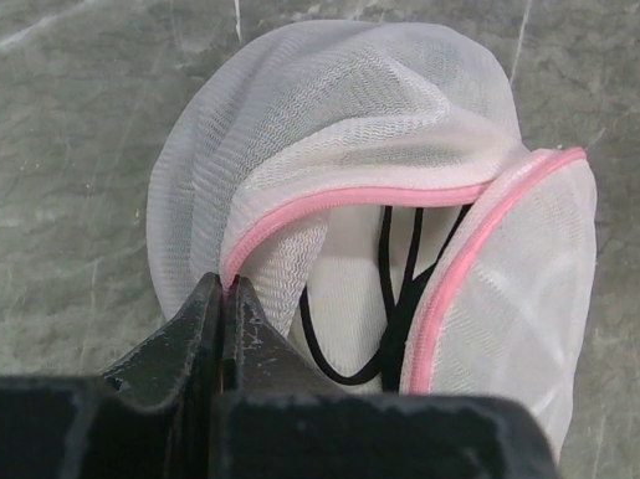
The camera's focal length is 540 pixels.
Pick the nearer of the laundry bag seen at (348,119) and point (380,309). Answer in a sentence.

Of the laundry bag seen at (348,119) and point (380,309), the one in front from the camera's view is the laundry bag seen at (348,119).

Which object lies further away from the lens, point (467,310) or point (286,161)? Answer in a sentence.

Of point (467,310) and point (286,161), the one with the larger depth is point (467,310).

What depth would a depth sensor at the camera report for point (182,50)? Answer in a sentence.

The camera's distance to point (182,50) comes out to 23.1 cm.

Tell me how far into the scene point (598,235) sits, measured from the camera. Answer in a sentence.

By my estimate, point (598,235) is 35.9 cm from the camera.

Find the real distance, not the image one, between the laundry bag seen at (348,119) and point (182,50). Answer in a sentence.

The laundry bag seen at (348,119) and point (182,50) are 12.0 cm apart.

